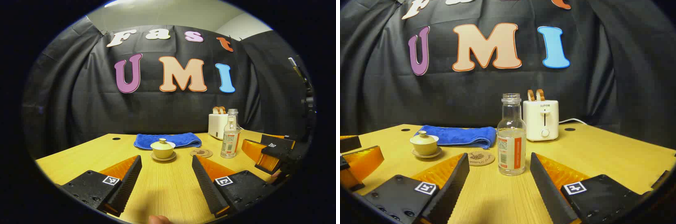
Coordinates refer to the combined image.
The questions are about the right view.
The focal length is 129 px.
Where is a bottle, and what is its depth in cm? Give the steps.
Position in the image: (512, 141)
Edges: (497, 134), (525, 134)
Size in the image = 525 - 497 = 28 px
True size ≈ 6.1 cm
Distance = focal length * true size / size in the image = 129 * 6.1 / 28 = 28.1 cm
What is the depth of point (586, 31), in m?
0.655
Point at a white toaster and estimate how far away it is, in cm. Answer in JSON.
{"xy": [541, 120], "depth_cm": 48.1}
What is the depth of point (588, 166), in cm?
24.4
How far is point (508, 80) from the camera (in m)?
0.717
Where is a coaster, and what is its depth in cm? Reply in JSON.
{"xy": [480, 158], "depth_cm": 36.7}
